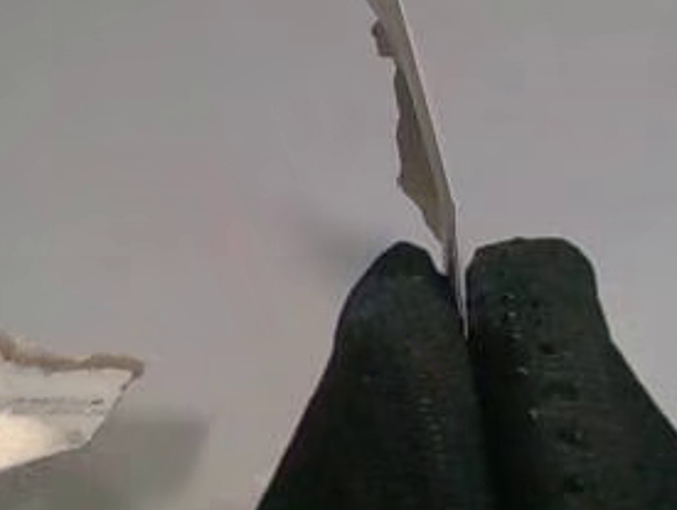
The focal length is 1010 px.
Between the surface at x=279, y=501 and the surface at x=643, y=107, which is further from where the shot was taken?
The surface at x=643, y=107.
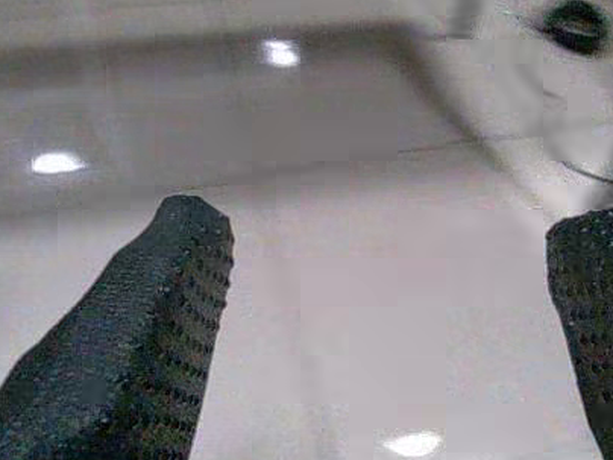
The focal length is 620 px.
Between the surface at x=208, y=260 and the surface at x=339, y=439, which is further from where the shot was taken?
The surface at x=339, y=439.
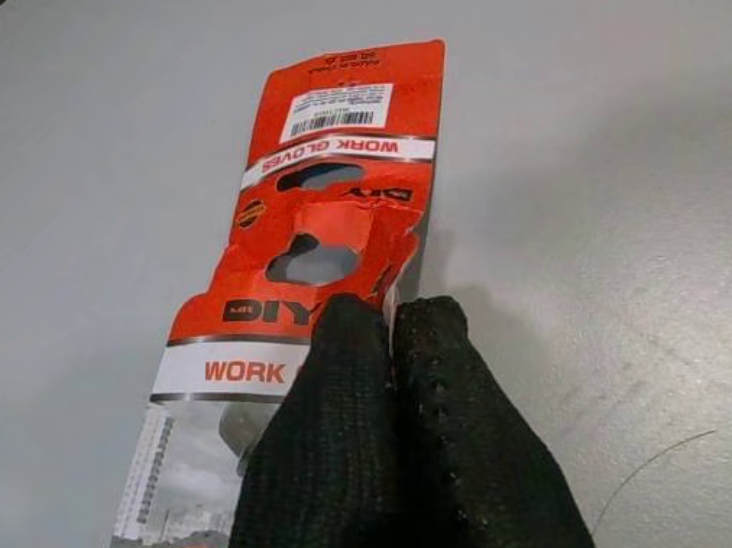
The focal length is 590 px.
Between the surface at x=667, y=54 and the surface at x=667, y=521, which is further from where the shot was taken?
The surface at x=667, y=54.
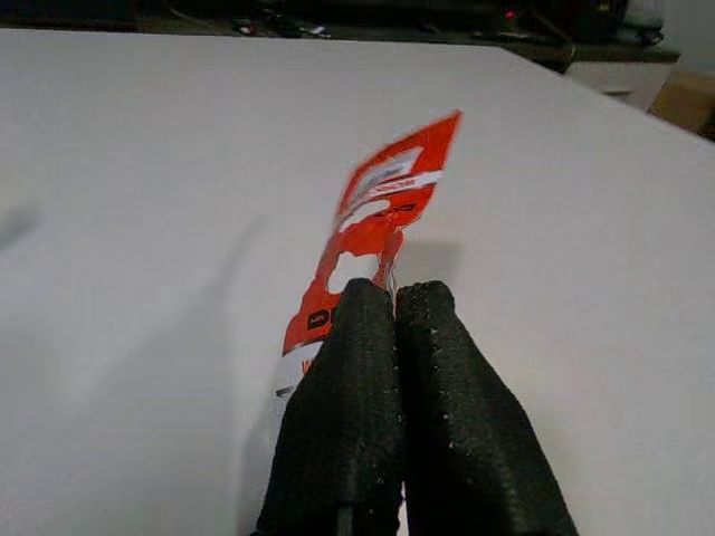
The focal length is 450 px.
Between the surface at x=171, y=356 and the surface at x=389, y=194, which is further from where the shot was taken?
The surface at x=171, y=356.
